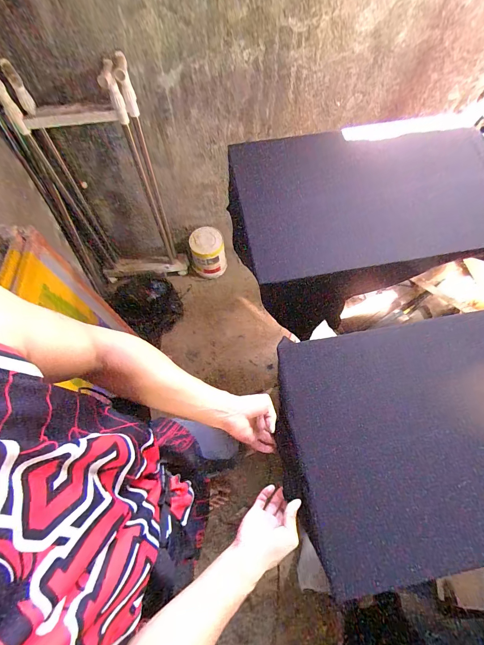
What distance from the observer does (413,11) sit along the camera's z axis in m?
1.064

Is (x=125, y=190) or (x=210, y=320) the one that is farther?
(x=210, y=320)

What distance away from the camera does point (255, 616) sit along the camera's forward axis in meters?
1.130

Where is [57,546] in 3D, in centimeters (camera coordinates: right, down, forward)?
(-14.3, 17.5, 23.8)

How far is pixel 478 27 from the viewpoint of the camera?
3.783 feet

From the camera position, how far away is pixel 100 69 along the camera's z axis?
36.11 inches

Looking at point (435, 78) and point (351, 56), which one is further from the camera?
point (435, 78)

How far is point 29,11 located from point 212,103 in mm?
528

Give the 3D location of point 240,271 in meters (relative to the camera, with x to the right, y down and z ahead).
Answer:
(-0.007, -0.267, 1.734)

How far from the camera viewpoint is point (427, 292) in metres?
1.407

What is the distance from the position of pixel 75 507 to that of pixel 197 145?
1.301 meters

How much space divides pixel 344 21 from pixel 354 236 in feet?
2.155

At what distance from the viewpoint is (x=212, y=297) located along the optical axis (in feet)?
5.701

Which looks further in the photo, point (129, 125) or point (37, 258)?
point (129, 125)

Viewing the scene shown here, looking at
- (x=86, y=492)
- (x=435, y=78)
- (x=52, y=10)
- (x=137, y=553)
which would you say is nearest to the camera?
(x=86, y=492)

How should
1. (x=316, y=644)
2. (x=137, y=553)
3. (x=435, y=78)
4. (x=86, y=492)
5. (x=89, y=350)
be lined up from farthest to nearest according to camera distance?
(x=435, y=78) > (x=316, y=644) > (x=89, y=350) > (x=137, y=553) > (x=86, y=492)

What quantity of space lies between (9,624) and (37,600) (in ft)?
0.070

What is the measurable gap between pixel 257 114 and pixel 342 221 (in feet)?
1.820

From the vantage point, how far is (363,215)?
100.2cm

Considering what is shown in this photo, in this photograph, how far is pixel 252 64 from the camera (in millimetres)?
1075

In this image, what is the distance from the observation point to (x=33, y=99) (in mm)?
975

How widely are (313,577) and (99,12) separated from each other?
6.056 feet

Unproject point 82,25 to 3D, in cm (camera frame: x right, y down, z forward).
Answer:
(-40.1, -74.9, 85.5)
